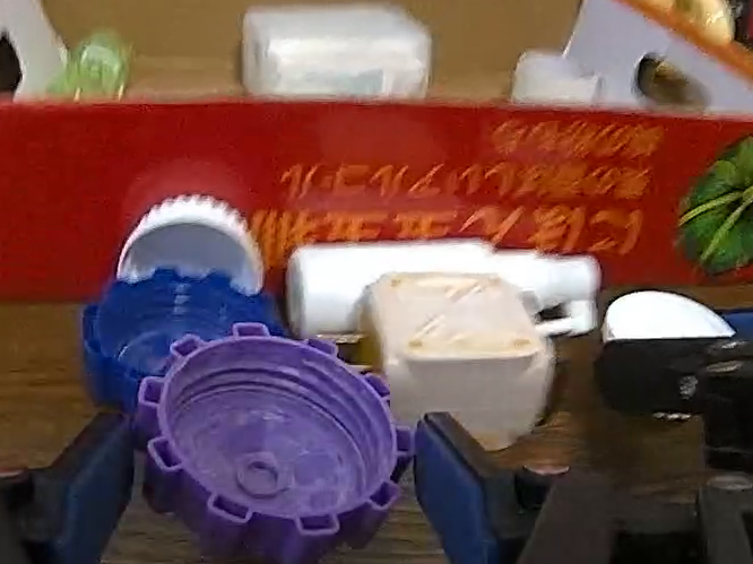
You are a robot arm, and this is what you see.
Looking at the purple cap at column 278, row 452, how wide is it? 4.8 cm
